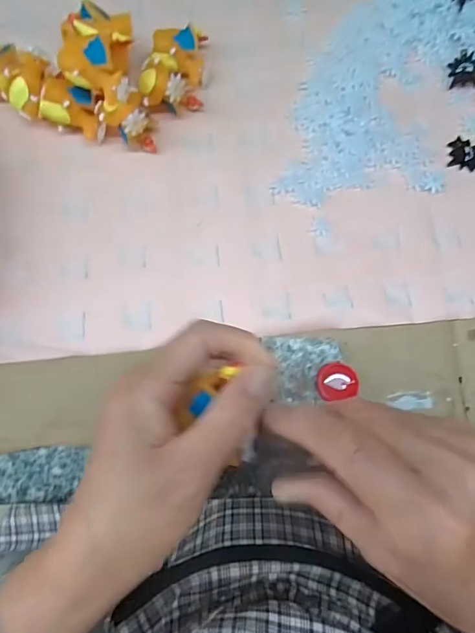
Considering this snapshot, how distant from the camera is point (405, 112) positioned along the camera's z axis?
330 millimetres

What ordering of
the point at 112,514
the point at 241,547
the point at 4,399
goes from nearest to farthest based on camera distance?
the point at 112,514, the point at 4,399, the point at 241,547

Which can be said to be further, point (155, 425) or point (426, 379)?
point (426, 379)

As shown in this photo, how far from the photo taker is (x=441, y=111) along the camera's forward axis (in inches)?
13.06

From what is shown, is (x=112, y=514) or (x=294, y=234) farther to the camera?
(x=294, y=234)

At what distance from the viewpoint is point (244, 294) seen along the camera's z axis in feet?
0.956

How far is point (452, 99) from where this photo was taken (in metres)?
0.333

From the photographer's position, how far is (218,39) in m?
0.342

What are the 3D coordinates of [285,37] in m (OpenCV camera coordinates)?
(0.039, -0.227, 0.344)

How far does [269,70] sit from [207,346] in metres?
0.255

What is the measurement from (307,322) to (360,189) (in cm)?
10.9

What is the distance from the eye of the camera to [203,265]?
0.298 metres

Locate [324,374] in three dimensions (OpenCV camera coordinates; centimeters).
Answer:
(5.4, 3.6, 26.0)

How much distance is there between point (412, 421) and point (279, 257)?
0.153 metres

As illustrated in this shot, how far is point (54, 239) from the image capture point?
0.300 metres

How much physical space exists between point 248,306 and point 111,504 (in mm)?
156

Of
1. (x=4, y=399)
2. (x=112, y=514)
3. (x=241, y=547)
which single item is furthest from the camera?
(x=241, y=547)

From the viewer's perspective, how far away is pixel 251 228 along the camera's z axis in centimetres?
30.4

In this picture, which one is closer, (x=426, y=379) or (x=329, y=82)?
(x=426, y=379)

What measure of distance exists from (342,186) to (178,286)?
140 millimetres

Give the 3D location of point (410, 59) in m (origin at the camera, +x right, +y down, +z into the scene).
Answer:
(0.139, -0.206, 0.338)

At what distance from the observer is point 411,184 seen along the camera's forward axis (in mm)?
313

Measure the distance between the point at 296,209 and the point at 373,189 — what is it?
0.060 meters
